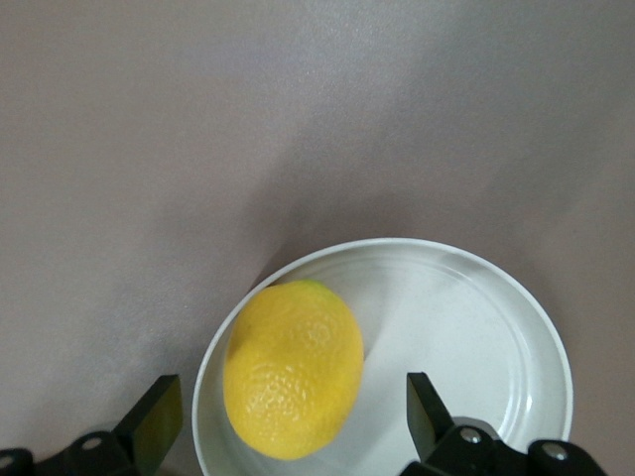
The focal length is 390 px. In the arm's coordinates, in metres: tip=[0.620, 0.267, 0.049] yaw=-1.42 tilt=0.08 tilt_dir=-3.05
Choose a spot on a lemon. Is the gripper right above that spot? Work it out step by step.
Lemon: at (293, 370)
Going straight down, the gripper lands at: (294, 379)
Offset right in the picture: about 0.000 m
Offset up in the picture: about 0.005 m
Picture right, in the arm's axes = (cos(yaw), sin(yaw)) = (cos(-1.42), sin(-1.42)) = (0.150, -0.989)
Picture up, in the arm's axes = (-sin(yaw), cos(yaw)) = (0.989, 0.150)
Move = offset right * picture right + offset up * picture up = 0.000 * (0.150, -0.989) + 0.005 * (0.989, 0.150) = (0.005, 0.001) m
Target = tip + move = (0.620, 0.267) + (0.005, 0.001) = (0.625, 0.268) m
Length of the move = sqrt(0.005^2 + 0.001^2) = 0.005 m
Lined up (within 0.02 m)? 0.005 < 0.02, so yes
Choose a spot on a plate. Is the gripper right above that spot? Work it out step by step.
Plate: at (476, 327)
Going straight down, the gripper lands at: (294, 379)
Offset right in the picture: about 0.100 m
Offset up in the picture: about -0.001 m
Picture right, in the arm's axes = (cos(yaw), sin(yaw)) = (cos(-1.42), sin(-1.42)) = (0.150, -0.989)
Picture up, in the arm's axes = (-sin(yaw), cos(yaw)) = (0.989, 0.150)
Move = offset right * picture right + offset up * picture up = 0.100 * (0.150, -0.989) + (-0.001) * (0.989, 0.150) = (0.014, -0.099) m
Target = tip + move = (0.620, 0.267) + (0.014, -0.099) = (0.634, 0.168) m
Length of the move = sqrt(0.014^2 + (-0.099)^2) = 0.100 m
Lined up (within 0.02 m)? 0.100 >= 0.02, so no
